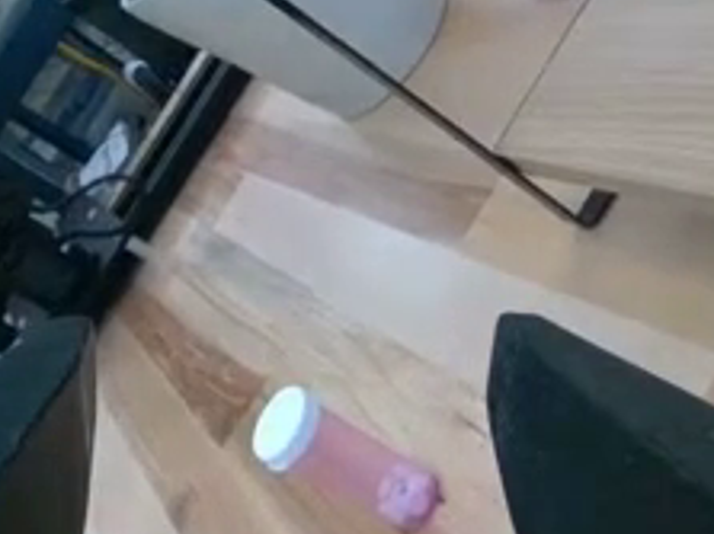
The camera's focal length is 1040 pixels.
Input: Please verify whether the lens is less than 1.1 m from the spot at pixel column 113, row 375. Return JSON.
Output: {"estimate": true}
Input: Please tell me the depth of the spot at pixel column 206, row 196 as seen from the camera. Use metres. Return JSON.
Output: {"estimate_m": 0.725}
